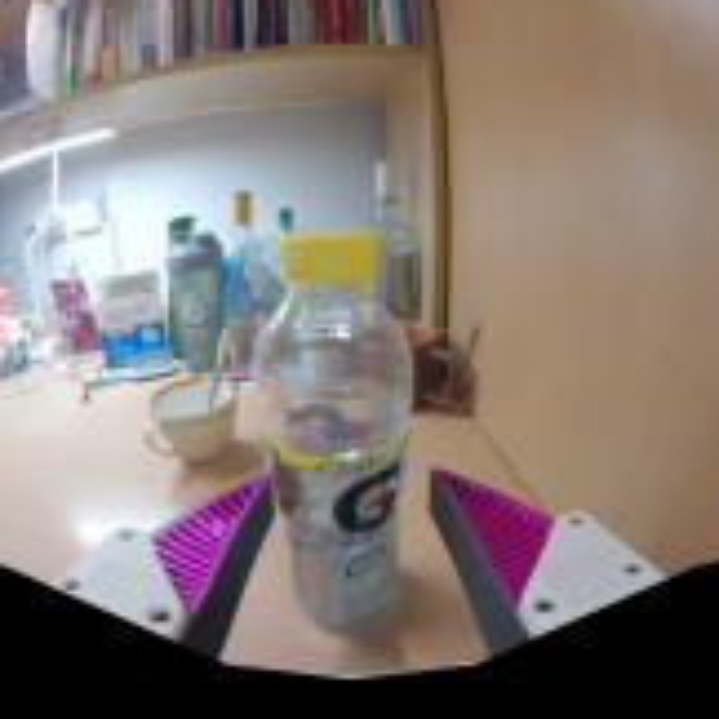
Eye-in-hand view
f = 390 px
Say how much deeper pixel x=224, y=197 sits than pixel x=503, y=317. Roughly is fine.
399 mm
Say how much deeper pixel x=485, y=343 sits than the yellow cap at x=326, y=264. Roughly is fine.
275 mm
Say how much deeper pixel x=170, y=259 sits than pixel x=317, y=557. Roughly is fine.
338 mm
